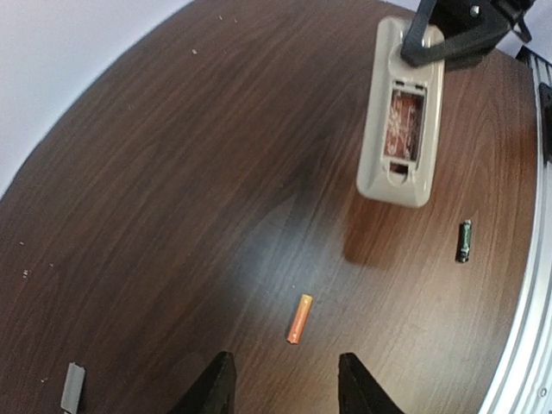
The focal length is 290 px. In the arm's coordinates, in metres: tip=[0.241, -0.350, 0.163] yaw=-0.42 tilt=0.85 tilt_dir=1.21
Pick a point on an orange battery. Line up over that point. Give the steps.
Orange battery: at (299, 321)
Spot straight below the gripper: (297, 350)
Gap right in the image: about 0.002 m
Gap up in the image: about 0.026 m
Image right, in the arm's axes = (cos(yaw), sin(yaw)) = (cos(-0.42), sin(-0.42)) = (0.913, -0.408)
Image up, in the arm's axes = (-sin(yaw), cos(yaw)) = (0.408, 0.913)
Move = gap right * image right + gap up * image up = 0.002 * (0.913, -0.408) + 0.026 * (0.408, 0.913) = (0.012, 0.023) m
New position = tip + move = (0.241, -0.350) + (0.012, 0.023) = (0.253, -0.327) m
Distance to move = sqrt(0.012^2 + 0.023^2) = 0.026 m
Already lined up (within 0.02 m)? 0.026 >= 0.02, so no
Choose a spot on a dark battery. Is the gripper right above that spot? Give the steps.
Dark battery: at (464, 235)
Spot straight below the gripper: (297, 350)
Gap right in the image: about 0.171 m
Gap up in the image: about 0.098 m
Image right, in the arm's axes = (cos(yaw), sin(yaw)) = (cos(-0.42), sin(-0.42)) = (0.913, -0.408)
Image up, in the arm's axes = (-sin(yaw), cos(yaw)) = (0.408, 0.913)
Move = gap right * image right + gap up * image up = 0.171 * (0.913, -0.408) + 0.098 * (0.408, 0.913) = (0.196, 0.020) m
New position = tip + move = (0.241, -0.350) + (0.196, 0.020) = (0.437, -0.330) m
Distance to move = sqrt(0.196^2 + 0.020^2) = 0.197 m
Lined up (within 0.02 m)? 0.197 >= 0.02, so no
